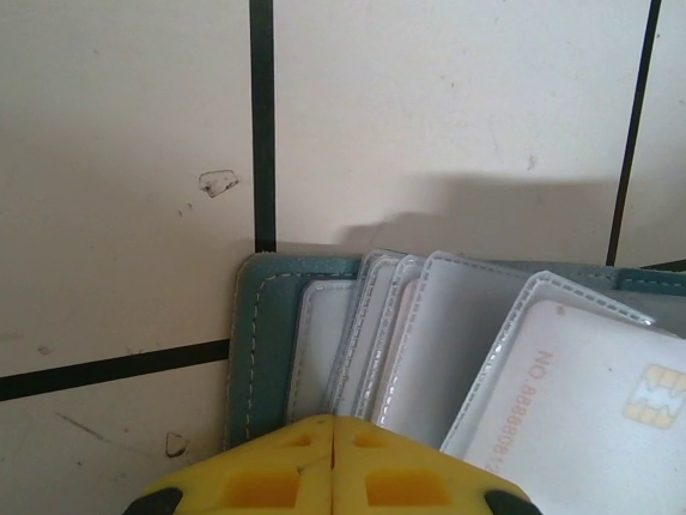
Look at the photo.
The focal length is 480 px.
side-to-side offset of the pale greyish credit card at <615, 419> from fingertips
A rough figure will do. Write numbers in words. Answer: right two inches
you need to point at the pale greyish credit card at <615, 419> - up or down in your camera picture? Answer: up
